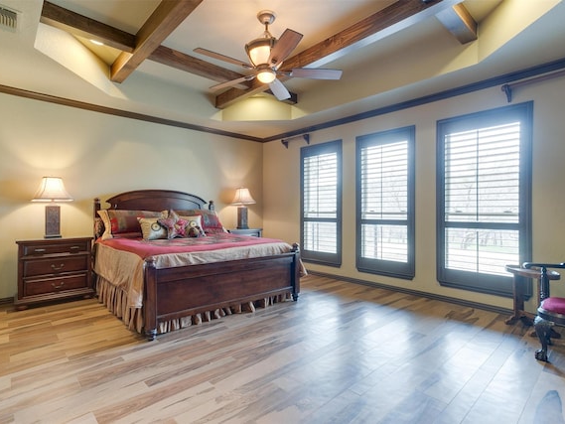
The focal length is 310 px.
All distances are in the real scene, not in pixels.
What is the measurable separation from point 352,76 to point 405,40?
909 millimetres

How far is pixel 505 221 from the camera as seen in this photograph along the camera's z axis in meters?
3.55

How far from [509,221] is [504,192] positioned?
0.34 meters

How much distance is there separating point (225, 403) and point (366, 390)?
2.97 ft

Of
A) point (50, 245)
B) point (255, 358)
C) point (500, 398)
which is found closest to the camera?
point (500, 398)

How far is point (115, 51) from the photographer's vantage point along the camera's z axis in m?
3.51

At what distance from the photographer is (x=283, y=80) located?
4.23 m

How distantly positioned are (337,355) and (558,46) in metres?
3.40

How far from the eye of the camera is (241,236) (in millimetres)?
4330

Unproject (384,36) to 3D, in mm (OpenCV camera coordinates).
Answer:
(964, -1666, 2953)

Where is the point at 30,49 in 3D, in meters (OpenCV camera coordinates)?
(-2.31, -1.49, 2.73)

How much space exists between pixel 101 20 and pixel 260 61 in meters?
1.64

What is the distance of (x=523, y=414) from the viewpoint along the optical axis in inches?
71.3

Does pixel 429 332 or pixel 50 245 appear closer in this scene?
pixel 429 332

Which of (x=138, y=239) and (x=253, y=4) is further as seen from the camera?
(x=138, y=239)

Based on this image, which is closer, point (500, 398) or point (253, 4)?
point (500, 398)

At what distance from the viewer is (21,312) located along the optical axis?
337 centimetres

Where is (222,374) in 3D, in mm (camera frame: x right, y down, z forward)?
(-425, 1154, 2170)

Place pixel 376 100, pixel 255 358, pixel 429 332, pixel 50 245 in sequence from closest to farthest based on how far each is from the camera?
pixel 255 358 → pixel 429 332 → pixel 50 245 → pixel 376 100

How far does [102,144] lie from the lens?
441 centimetres

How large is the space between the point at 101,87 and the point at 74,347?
2.93 meters

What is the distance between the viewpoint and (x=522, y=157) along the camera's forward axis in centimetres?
342

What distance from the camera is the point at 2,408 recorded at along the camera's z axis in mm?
1757
